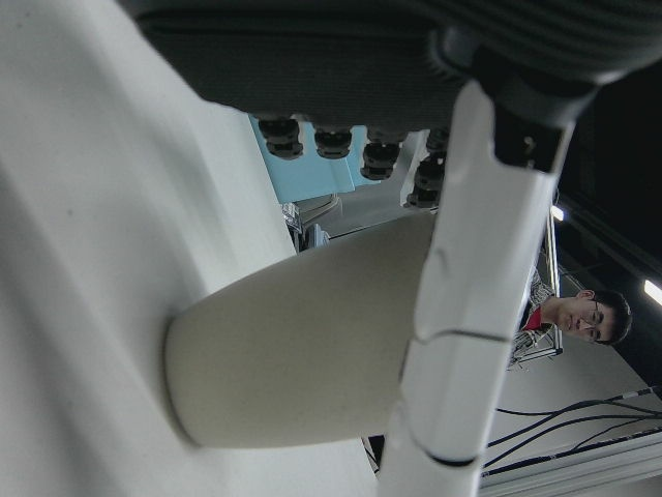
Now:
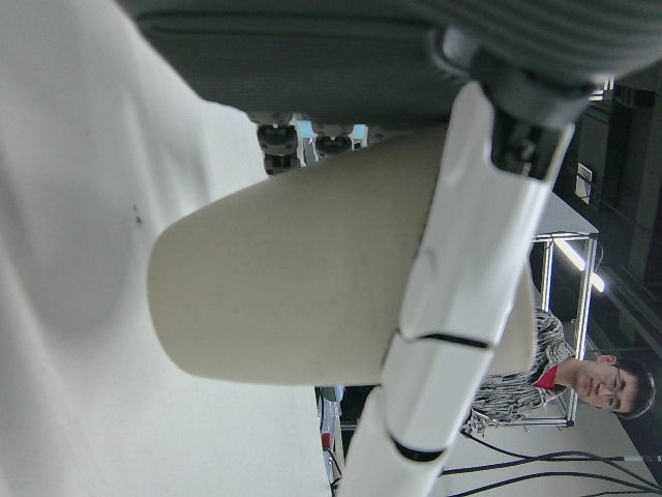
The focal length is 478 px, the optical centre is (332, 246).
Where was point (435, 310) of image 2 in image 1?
moved
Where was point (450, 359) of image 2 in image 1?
moved
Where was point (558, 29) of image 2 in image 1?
on the gripper
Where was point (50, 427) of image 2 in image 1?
out of view
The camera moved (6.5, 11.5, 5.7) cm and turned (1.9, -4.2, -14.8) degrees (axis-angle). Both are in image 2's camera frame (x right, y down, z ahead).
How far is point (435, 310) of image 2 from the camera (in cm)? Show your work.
Same point in image 1: it moved, so can't triangulate
Depth by eye: about 9.2 cm
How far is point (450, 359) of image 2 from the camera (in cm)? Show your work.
Same point in image 1: it moved, so can't triangulate
Depth by eye: about 9.3 cm
